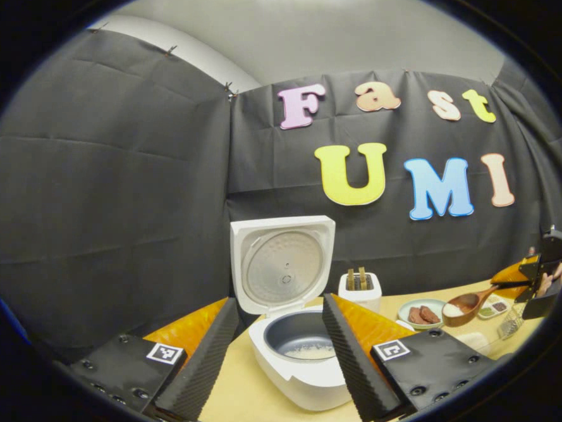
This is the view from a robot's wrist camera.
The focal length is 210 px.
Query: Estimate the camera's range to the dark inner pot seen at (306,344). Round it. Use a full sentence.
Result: In this image, the depth of the dark inner pot seen at (306,344) is roughly 17 inches.
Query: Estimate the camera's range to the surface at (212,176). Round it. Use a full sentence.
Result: In this image, the depth of the surface at (212,176) is roughly 41 inches.
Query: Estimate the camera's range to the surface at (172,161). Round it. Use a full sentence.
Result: In this image, the depth of the surface at (172,161) is roughly 32 inches.
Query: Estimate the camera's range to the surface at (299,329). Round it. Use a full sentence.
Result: In this image, the depth of the surface at (299,329) is roughly 18 inches.
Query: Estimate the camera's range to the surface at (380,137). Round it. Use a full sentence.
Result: In this image, the depth of the surface at (380,137) is roughly 33 inches.
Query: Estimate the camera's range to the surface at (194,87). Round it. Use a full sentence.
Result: In this image, the depth of the surface at (194,87) is roughly 36 inches.
